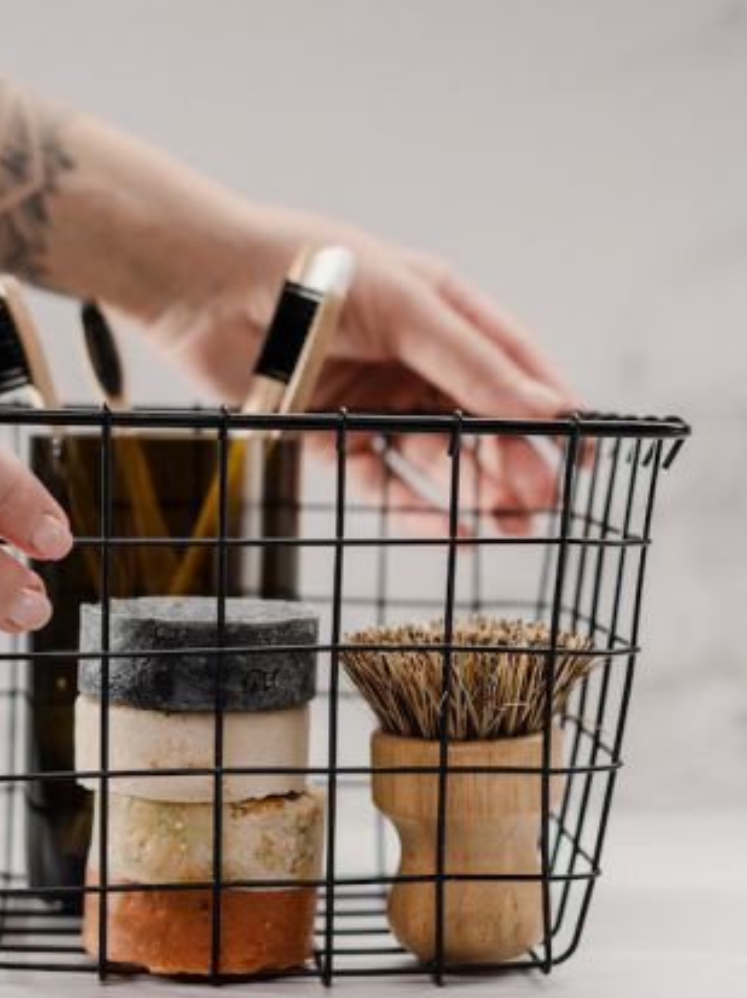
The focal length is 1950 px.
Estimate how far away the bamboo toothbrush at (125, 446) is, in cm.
83.3
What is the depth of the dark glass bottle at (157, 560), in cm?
74.9
